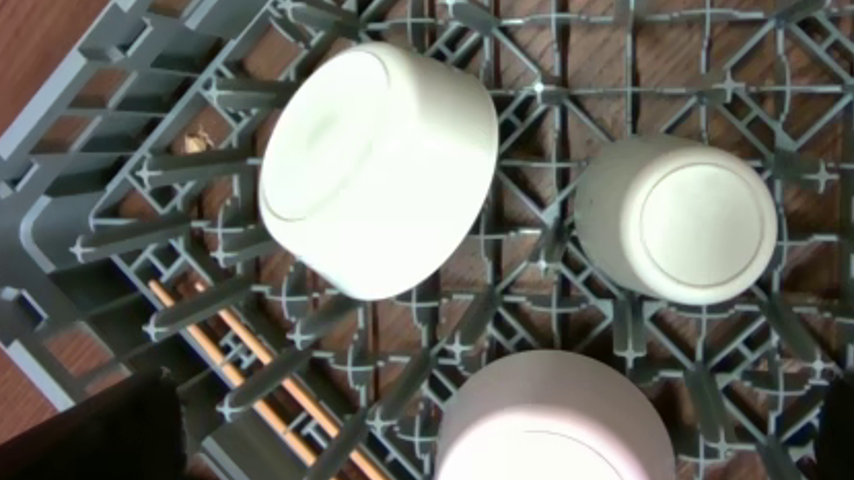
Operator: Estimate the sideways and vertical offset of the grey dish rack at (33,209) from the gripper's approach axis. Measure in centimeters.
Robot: Move 25.3 cm to the left and 10.0 cm down.
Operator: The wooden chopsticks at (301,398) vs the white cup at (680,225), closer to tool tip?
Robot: That would be the white cup.
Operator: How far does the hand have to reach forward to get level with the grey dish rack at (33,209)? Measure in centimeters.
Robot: 24.1 cm in the pointing direction.
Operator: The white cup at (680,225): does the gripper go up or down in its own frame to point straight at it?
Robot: In the gripper frame, the vertical direction toward the white cup at (680,225) is down.
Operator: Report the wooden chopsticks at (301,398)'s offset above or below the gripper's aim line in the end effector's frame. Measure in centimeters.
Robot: You'd move 20.9 cm down.
